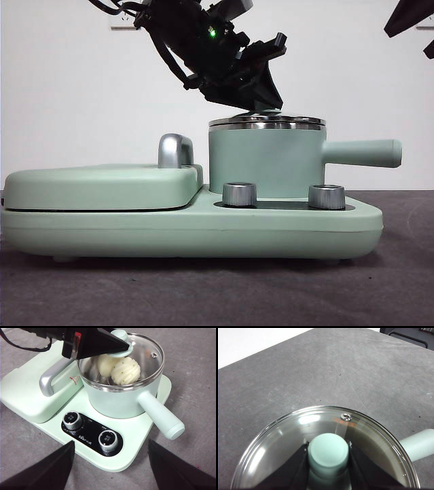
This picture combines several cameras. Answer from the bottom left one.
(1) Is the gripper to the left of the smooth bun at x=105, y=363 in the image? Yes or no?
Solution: no
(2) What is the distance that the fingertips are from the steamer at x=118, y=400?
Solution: 14.2 centimetres
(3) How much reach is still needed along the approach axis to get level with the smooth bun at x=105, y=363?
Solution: 21.4 centimetres
